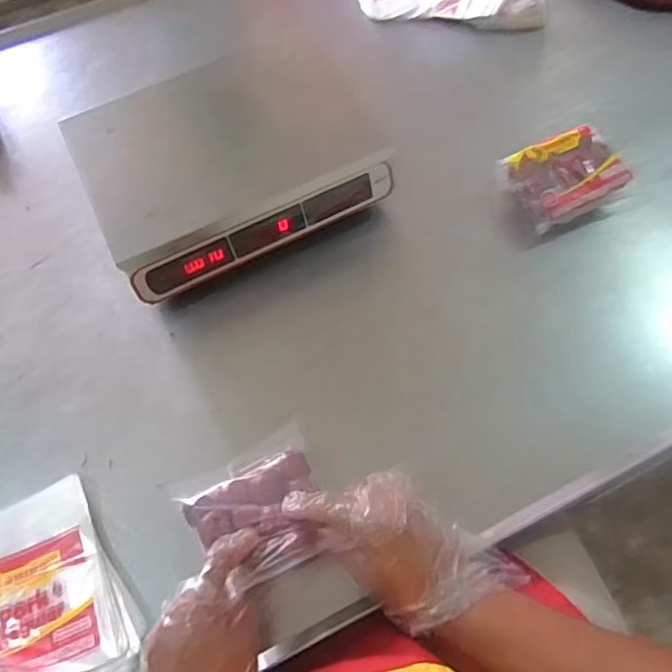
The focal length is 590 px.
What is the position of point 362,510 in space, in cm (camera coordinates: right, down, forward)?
(2.3, 15.1, 52.0)

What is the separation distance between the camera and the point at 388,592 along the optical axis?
51.8 centimetres

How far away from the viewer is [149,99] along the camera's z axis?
75.6 cm

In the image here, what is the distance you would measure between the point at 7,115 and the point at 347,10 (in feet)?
1.851

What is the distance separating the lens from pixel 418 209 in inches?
30.30

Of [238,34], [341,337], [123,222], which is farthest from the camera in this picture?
[238,34]

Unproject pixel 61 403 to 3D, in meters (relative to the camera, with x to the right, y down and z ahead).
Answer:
(-0.311, 0.075, 0.680)

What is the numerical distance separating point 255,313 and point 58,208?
1.102ft

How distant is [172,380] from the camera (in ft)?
2.283

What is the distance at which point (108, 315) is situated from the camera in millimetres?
729

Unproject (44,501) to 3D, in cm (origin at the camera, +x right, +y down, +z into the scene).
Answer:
(-30.3, 17.0, 62.6)

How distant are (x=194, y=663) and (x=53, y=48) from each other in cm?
97.1

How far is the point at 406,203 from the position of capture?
0.775 meters

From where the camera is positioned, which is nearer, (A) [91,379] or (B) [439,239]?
(A) [91,379]

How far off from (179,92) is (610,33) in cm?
69.3

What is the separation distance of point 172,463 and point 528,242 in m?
0.516

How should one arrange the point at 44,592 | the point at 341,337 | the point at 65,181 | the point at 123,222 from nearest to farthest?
the point at 44,592
the point at 123,222
the point at 341,337
the point at 65,181

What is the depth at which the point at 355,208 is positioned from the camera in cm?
74.8

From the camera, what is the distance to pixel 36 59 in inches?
38.36

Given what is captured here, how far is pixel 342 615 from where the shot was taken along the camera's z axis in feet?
1.900

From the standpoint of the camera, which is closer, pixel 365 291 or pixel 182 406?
pixel 182 406

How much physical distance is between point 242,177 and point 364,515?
1.398 feet
